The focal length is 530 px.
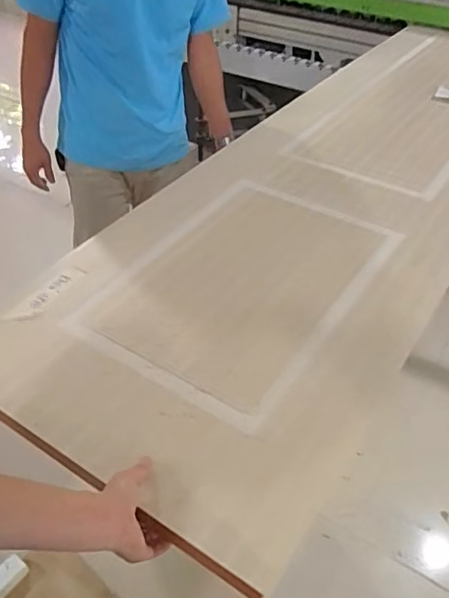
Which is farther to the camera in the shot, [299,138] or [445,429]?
[445,429]

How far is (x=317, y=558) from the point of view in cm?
146.1

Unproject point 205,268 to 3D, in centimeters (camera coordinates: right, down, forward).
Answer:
(-3.7, -5.6, 102.0)

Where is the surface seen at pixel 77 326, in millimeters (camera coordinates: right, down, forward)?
(-248, 48, 886)

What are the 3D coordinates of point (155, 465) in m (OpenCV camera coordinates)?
(-0.093, 0.224, 0.701)

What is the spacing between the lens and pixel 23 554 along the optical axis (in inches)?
55.27

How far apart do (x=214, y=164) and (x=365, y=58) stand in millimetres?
922

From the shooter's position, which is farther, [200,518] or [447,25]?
[447,25]

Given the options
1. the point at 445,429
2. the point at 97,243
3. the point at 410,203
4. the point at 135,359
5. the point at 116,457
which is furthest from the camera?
the point at 445,429

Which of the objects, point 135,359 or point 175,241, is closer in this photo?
point 135,359

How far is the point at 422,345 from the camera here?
1985mm

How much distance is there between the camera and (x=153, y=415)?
2.498 feet

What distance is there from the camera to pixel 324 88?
65.15 inches

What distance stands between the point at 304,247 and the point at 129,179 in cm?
68.0

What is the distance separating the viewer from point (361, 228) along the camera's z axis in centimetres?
110.3

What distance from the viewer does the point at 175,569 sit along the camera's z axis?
1398mm

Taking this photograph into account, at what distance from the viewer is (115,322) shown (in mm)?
899

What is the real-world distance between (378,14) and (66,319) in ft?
6.490

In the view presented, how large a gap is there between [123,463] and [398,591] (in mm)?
1077

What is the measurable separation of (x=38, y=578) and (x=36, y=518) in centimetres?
108.8

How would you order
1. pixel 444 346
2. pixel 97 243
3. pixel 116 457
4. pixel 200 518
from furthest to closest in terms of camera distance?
pixel 444 346, pixel 97 243, pixel 116 457, pixel 200 518

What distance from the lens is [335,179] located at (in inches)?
49.82

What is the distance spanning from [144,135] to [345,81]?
2.308 feet
